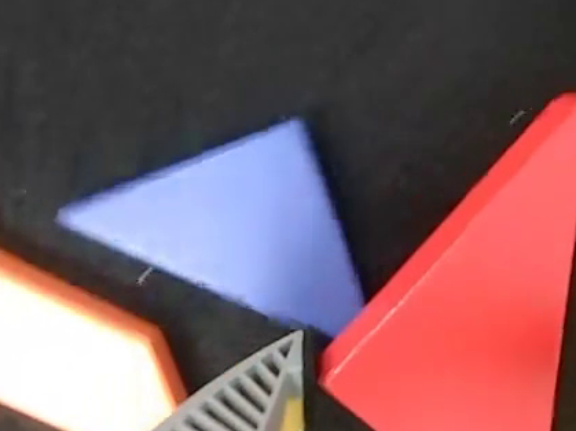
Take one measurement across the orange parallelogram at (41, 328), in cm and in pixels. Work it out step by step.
Real size ~ 2.7 cm
Endpoints: (4, 404), (64, 282)
Size in pixels = sqrt((64 - 4)**2 + (404 - 282)**2) = 136 px
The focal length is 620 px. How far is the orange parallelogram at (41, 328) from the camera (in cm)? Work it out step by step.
Depth = focal length * real size / size in pixels = 620 * 2.7 / 136 = 12.3 cm
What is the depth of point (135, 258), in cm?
12.5
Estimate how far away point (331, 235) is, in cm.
11.9
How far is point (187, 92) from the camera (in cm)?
11.5
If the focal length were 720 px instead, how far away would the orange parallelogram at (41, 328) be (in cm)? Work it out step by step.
Depth = focal length * real size / size in pixels = 720 * 2.7 / 136 = 14.3 cm
